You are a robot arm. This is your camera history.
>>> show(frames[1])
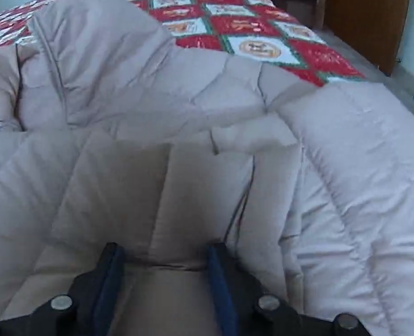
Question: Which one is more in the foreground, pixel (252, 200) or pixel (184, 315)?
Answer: Pixel (184, 315).

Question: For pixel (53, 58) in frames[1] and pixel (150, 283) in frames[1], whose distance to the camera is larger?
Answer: Pixel (53, 58) in frames[1].

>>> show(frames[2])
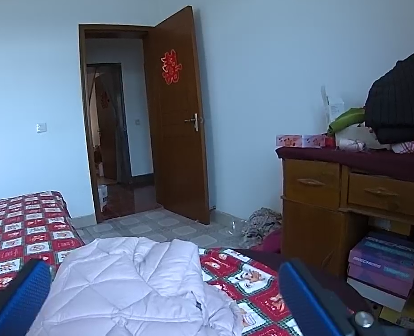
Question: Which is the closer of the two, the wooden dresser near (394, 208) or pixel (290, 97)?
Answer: The wooden dresser near (394, 208).

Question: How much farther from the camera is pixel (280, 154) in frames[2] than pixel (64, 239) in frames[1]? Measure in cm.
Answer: 101.0 centimetres.

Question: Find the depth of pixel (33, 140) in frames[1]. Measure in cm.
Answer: 14.0 centimetres.

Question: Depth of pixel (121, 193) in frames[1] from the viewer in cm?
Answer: 12.3 centimetres.

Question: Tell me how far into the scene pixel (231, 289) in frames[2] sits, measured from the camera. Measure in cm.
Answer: 50.5 centimetres.

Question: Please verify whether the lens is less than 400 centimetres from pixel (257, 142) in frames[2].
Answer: Yes.

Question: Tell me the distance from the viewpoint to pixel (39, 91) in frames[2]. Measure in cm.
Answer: 210.5 centimetres.

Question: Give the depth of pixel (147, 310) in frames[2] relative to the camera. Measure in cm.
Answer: 29.5 centimetres.

